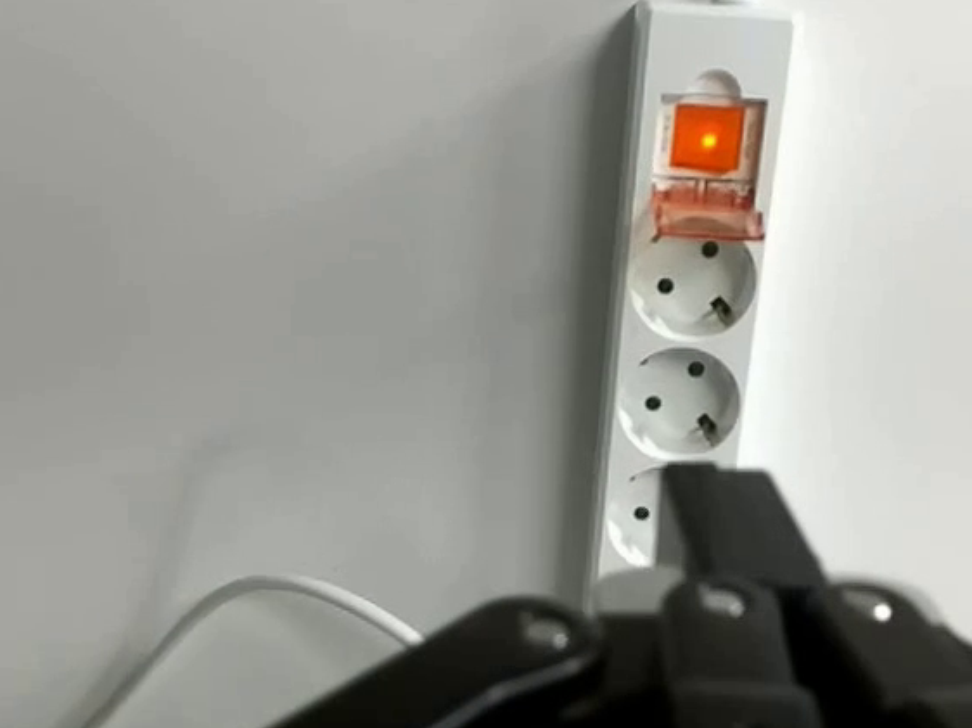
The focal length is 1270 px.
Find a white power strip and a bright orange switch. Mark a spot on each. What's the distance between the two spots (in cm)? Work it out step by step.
White power strip: at (715, 47), depth ~ 38.1 cm
Bright orange switch: at (706, 125), depth ~ 39.4 cm
Offset in the image plane ~ 2.0 cm
Depth offset = 39.4 - 38.1 = 1.3 cm
Distance = sqrt(offset in the image plane**2 + depth offset**2) = sqrt(2.0**2 + 1.3**2) = 2.4 cm
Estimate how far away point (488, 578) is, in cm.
49.0
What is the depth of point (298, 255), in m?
0.449
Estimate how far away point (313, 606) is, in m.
0.497
